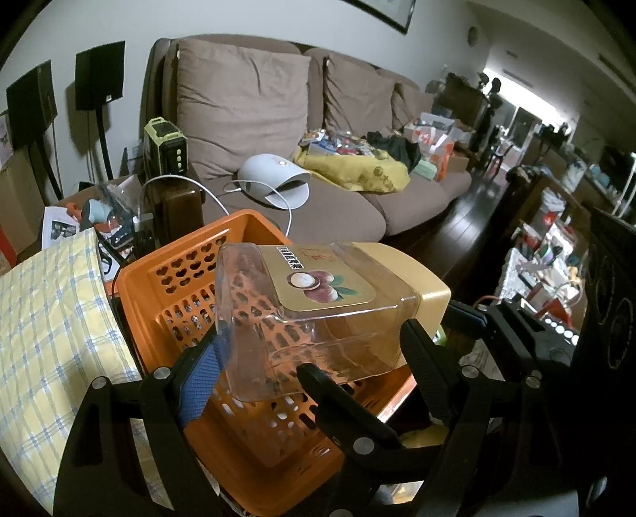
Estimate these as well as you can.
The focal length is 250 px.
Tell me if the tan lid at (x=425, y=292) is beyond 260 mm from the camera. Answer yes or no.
No
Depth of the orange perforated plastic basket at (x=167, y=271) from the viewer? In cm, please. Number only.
30.5
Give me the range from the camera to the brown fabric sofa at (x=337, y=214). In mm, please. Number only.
722
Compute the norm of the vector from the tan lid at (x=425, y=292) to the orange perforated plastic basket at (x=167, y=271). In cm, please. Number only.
32.9
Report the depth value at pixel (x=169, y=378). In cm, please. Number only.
6.5
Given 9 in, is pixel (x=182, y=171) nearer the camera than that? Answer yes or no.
No
